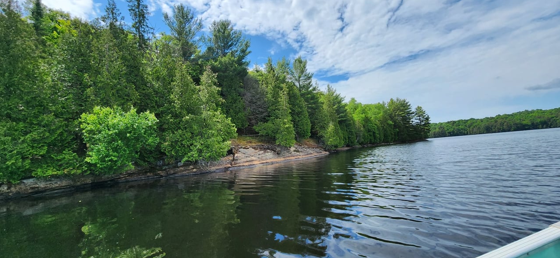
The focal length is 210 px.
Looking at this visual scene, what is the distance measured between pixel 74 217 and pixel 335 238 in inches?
422

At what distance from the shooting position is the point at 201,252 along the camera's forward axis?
17.8 ft

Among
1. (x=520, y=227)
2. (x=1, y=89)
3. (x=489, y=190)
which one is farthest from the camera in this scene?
(x=1, y=89)

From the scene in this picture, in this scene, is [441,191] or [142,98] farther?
[142,98]

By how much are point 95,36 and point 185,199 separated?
20.7m

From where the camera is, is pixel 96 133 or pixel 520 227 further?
pixel 96 133

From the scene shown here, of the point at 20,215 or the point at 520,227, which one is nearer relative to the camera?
the point at 520,227

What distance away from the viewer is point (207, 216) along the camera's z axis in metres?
8.22

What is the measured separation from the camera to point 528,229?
5.67 m

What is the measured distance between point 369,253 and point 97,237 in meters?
7.95

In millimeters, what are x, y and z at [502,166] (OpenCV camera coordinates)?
(15237, 2603, 14683)

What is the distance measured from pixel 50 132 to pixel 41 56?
7.85 meters

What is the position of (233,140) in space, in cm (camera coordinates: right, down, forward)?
(-739, 183, 3389)

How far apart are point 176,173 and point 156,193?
393 inches

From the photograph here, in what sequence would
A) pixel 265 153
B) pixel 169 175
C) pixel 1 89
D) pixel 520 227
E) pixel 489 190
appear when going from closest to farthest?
pixel 520 227, pixel 489 190, pixel 1 89, pixel 169 175, pixel 265 153

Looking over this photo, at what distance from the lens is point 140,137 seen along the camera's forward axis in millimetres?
18448

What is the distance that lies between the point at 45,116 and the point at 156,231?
16.6 meters

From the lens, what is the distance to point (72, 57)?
1873 centimetres

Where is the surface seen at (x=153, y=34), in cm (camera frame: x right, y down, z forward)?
(-2176, -1632, 3696)

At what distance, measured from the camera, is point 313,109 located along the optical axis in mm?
54445

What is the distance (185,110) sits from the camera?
23456mm

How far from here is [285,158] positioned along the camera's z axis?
3507 centimetres

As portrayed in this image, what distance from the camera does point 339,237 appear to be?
19.6 ft
